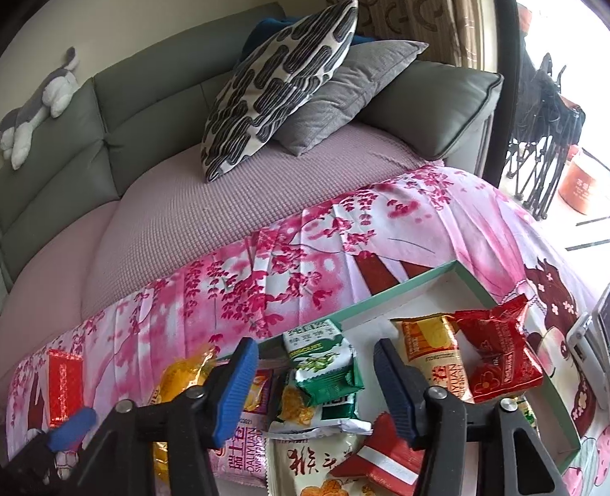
Camera distance of point (110, 259)? I need it in cm. Roughly is fine.
39cm
Next: point (260, 486) or point (189, 177), which is closer to the camera?
point (260, 486)
Please tell me the depth of point (364, 219) as seen from the camera. I need it in cm. Roughly is fine.
32cm
